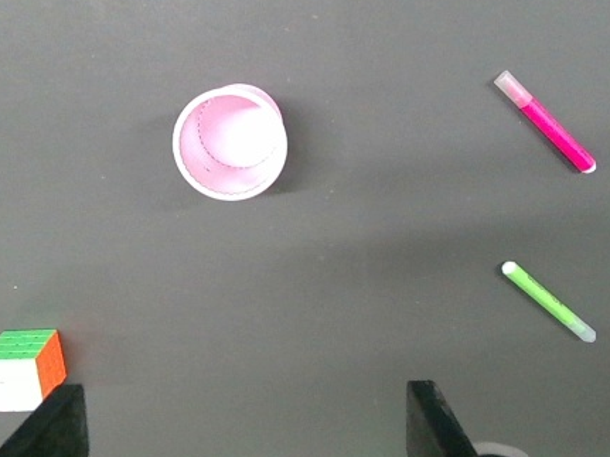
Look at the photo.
**Up or down relative to the camera picture to get the arm pointing at the cup?**
up

**How far is the cup displaced sideways from the gripper fingers?**
left by 41 millimetres

**After going 200 millimetres forward, am I still short of the cup?**
yes

